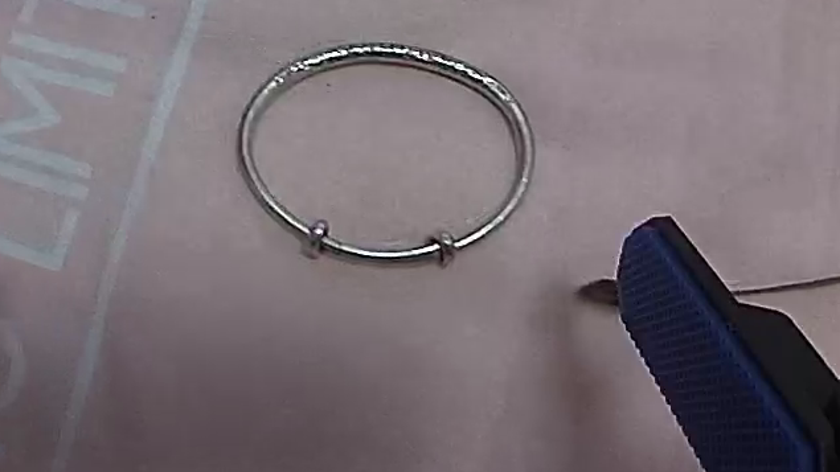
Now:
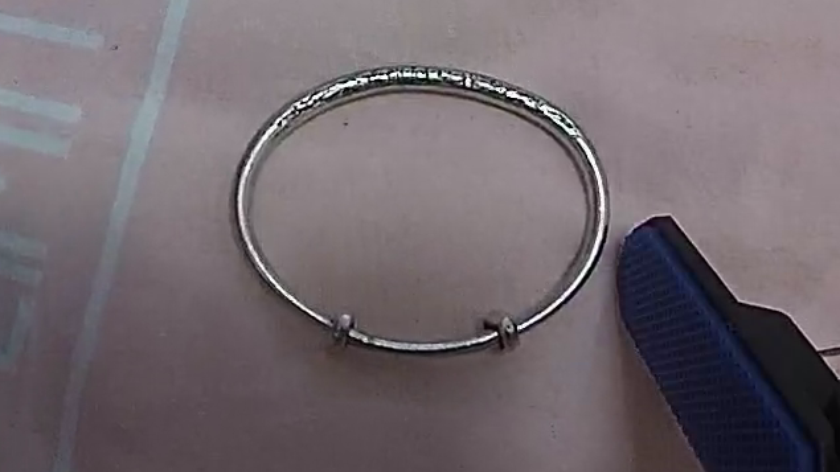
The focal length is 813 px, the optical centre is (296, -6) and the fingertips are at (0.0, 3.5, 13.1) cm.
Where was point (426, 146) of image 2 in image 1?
[393, 104]
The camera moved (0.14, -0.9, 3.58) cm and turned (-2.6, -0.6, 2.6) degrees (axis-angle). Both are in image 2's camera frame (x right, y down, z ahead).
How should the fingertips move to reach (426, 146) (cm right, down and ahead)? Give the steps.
Same point in image 1: (393, 104)
Lens distortion: small
Without the rotation = (393, 104) rotated by (2.6, 0.6, -2.6) degrees = (405, 62)
Disparity in y = 62 - 146 = -84 px
Pixels from centre = 62 - (-6) = 68 px
Depth = (focal length * move down - pixels from centre * move ahead) / disparity = (813 * (-0.9) - 68 * 3.58) / (-84) = (-731.7 - 243.44) / (-84) = -975.14 / (-84) = 11.6 cm
Right of the camera = (x - centre x) * depth / focal length = (426 - 296) * 11.6 / 813 = 1.9 cm
Down from the camera = (y - centre y) * depth / focal length = (146 - (-6)) * 11.6 / 813 = 2.2 cm
Offset = (right, down, depth) - fingertips = (1.9, 2.2, 11.6) - (0.0, 3.5, 13.1) = (1.9, -1.3, -1.5) cm
Between the fingers? maybe
